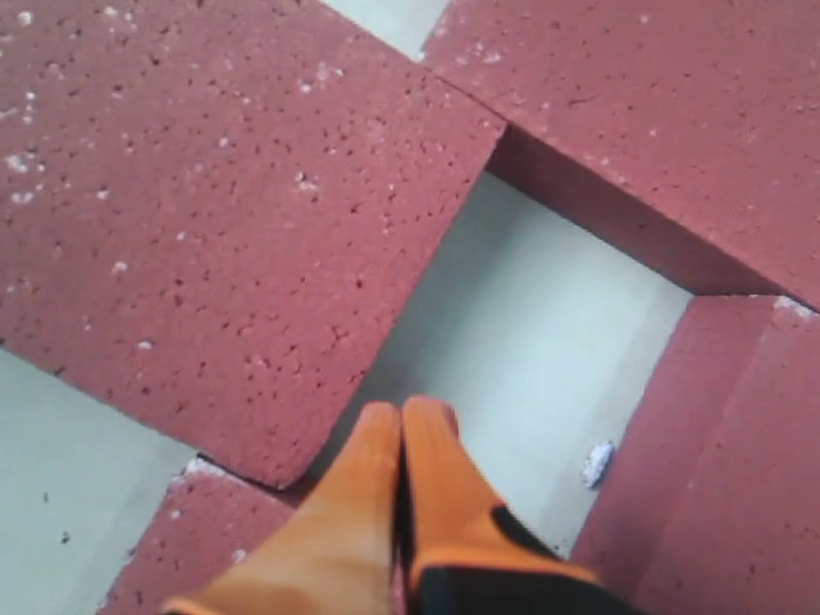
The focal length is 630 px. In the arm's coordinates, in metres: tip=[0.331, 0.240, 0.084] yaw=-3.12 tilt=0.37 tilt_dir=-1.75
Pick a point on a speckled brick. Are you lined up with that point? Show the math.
Speckled brick: at (237, 180)
Going straight down, the gripper lands at: (379, 376)
Gap right in the image ≈ -0.041 m
Gap up in the image ≈ 0.058 m
Image right, in the arm's axes = (cos(yaw), sin(yaw)) = (cos(-3.12), sin(-3.12)) = (-1.000, -0.022)
Image up, in the arm's axes = (-sin(yaw), cos(yaw)) = (0.022, -1.000)
Move = gap right * image right + gap up * image up = -0.041 * (-1.000, -0.022) + 0.058 * (0.022, -1.000) = (0.042, -0.057) m
New position = tip + move = (0.331, 0.240) + (0.042, -0.057) = (0.373, 0.183) m
Length of the move = sqrt(0.042^2 + (-0.057)^2) = 0.071 m
Lined up (within 0.02 m)? 0.071 >= 0.02, so no
